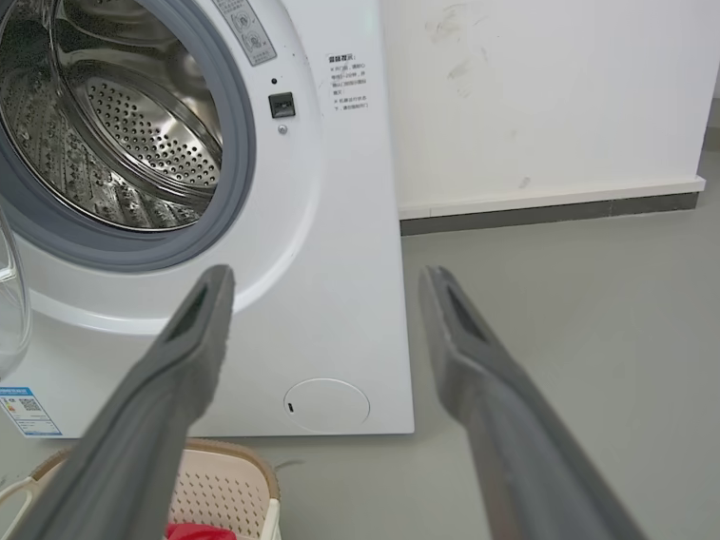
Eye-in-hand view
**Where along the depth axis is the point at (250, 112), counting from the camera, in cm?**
43.4cm

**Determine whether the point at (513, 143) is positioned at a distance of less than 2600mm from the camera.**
yes

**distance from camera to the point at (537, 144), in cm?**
103.3cm

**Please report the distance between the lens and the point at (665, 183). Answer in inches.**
42.3in

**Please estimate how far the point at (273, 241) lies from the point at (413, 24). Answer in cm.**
63.2cm

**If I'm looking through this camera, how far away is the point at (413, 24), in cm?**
90.8cm

